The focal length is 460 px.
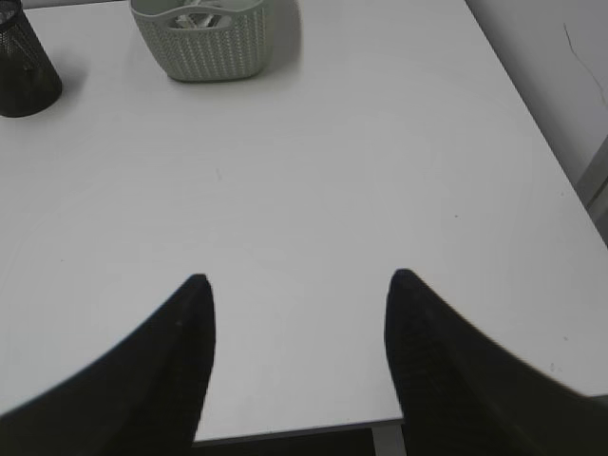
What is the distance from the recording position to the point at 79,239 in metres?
0.41

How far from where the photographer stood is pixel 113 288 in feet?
1.23

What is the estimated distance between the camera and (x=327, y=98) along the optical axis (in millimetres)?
508

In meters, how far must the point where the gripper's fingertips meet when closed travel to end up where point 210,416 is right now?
0.23

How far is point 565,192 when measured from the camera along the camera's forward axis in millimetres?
416

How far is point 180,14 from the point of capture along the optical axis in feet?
1.52

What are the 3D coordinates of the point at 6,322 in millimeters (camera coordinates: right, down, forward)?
(-231, 86, 362)

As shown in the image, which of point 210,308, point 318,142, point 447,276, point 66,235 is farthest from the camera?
point 318,142

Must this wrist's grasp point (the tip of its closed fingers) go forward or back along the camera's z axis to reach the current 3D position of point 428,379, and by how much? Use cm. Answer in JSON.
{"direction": "back", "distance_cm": 3.2}

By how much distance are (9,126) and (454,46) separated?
1.658 feet

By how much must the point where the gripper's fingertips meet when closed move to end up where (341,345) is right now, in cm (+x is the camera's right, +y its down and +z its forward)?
(2.7, 7.2, 21.7)

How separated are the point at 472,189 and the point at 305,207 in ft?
0.50

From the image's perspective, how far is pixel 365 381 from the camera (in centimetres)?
32.2

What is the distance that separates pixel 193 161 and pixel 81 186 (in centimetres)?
10.6

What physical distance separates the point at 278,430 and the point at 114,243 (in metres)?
0.21

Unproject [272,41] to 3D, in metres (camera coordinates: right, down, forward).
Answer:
(-0.038, -0.189, 0.523)

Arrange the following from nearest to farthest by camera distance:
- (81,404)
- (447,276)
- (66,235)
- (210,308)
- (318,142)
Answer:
(81,404), (210,308), (447,276), (66,235), (318,142)

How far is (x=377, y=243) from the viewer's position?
39.0 centimetres

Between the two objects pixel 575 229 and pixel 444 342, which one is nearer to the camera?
pixel 444 342

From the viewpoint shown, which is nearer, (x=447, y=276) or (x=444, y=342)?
(x=444, y=342)

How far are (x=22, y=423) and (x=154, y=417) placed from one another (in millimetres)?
20

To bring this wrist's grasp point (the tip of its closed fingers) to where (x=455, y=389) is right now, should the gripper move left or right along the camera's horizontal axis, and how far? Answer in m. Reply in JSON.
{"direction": "right", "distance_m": 0.025}

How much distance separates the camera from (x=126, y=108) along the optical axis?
0.51m

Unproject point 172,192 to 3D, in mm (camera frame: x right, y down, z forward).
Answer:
(-125, -17, 435)

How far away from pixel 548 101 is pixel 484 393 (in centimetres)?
51.3

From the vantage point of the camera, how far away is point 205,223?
41.1 cm
